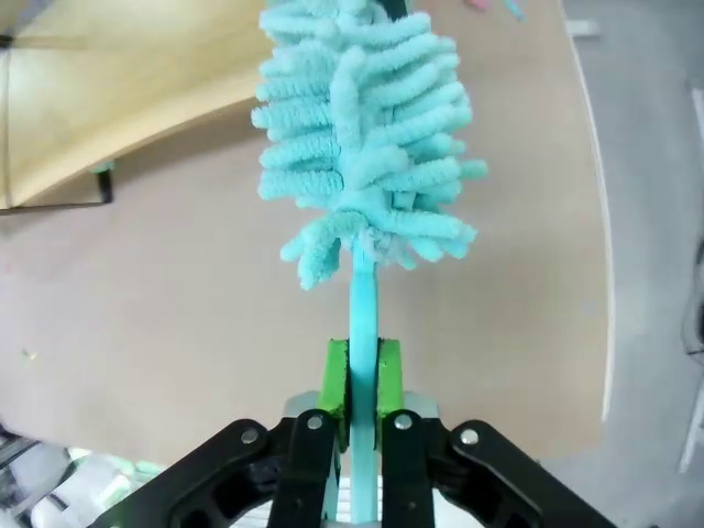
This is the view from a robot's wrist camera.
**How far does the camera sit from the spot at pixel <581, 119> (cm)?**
32.1 cm

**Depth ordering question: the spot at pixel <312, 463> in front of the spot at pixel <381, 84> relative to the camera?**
yes

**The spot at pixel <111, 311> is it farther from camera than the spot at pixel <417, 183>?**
yes

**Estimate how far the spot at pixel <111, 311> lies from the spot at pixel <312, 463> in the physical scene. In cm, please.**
50.8 cm

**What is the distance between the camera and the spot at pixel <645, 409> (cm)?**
112.1 cm

